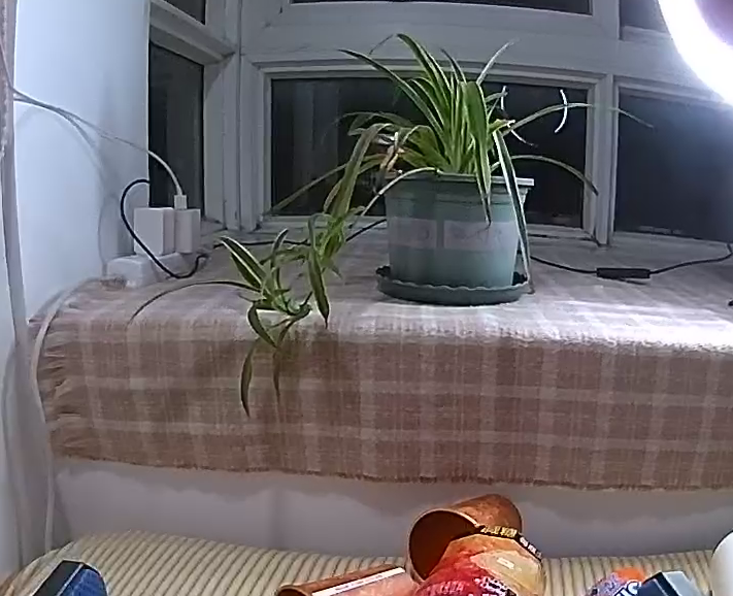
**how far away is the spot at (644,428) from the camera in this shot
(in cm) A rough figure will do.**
47

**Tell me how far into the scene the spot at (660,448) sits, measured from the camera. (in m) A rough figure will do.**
0.48

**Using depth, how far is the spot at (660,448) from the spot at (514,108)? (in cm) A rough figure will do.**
86

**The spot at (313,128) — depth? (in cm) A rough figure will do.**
123

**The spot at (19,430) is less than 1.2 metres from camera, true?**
Yes

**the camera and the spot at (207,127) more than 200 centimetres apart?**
No

